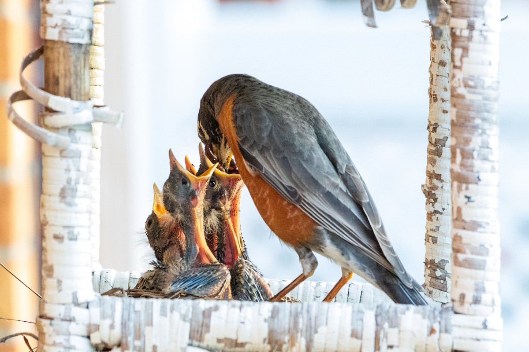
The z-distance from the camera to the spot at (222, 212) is 0.665 m.
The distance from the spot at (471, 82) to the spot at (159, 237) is 0.267 m.
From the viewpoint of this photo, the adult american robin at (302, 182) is 0.620 m away.
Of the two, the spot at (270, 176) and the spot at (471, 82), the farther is the spot at (270, 176).
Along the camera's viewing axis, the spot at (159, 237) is 0.647 m out.
